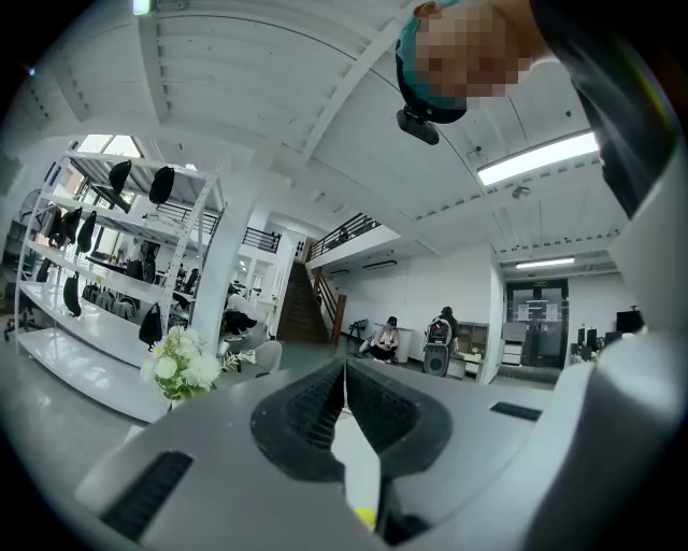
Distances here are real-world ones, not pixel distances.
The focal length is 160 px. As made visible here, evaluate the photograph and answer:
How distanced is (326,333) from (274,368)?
9.505 ft

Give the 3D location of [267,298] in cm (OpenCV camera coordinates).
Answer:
(-177.5, 47.2, 360.0)

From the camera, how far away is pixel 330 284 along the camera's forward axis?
19.088 ft

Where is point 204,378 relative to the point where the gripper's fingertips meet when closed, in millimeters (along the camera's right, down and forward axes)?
(-273, 139, 116)

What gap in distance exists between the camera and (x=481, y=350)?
7.034 feet

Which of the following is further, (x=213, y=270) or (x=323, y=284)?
(x=323, y=284)

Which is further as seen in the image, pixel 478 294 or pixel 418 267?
pixel 418 267

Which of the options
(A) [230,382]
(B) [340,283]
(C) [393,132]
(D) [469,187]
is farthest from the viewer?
(B) [340,283]

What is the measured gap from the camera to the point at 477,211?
1813mm

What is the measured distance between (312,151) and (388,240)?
209.9cm

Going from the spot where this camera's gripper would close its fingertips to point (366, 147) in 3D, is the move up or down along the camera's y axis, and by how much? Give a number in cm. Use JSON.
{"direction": "up", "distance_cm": 151.1}

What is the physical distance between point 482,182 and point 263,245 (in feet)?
21.836

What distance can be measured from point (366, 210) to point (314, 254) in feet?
11.654

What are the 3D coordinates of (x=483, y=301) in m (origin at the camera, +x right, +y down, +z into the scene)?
(2.591, 0.428, 2.424)

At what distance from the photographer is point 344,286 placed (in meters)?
5.444

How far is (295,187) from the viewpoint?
4.019 metres

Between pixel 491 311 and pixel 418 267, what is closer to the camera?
pixel 491 311

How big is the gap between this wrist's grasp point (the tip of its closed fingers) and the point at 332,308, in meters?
4.395

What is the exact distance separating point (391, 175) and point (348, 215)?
10.389ft

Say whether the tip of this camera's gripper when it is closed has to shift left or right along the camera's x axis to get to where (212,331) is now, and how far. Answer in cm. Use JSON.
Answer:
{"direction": "left", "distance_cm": 112.0}

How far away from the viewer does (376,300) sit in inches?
176.98

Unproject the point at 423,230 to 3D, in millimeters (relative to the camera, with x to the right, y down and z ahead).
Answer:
(1343, -800, 2487)

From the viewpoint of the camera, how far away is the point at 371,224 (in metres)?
3.929

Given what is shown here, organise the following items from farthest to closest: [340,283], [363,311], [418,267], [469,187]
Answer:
[340,283] → [363,311] → [418,267] → [469,187]

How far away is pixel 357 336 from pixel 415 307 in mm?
1929

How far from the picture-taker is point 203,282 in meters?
1.131

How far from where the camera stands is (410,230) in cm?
260.8
